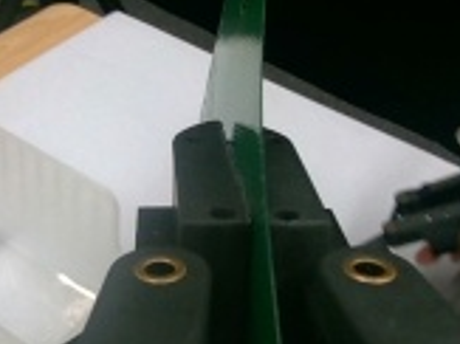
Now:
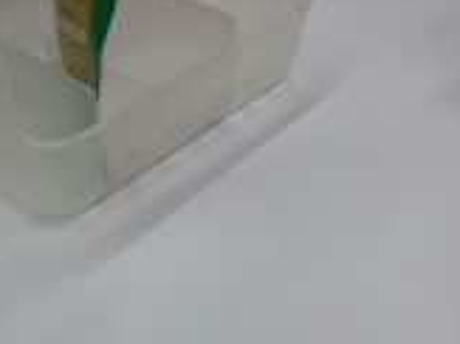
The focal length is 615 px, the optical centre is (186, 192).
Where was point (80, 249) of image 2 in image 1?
out of view
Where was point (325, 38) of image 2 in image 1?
hidden
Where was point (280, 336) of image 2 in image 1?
out of view
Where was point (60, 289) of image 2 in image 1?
out of view
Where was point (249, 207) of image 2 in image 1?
out of view
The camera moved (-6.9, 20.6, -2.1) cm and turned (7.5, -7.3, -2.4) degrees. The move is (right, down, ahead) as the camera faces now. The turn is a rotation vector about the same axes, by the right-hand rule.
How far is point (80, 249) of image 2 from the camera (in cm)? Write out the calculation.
Same point in image 1: out of view, so can't triangulate
Depth ≈ 27.5 cm
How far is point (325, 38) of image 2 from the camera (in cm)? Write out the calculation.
Same point in image 1: hidden, so can't triangulate
Depth ≈ 45.8 cm
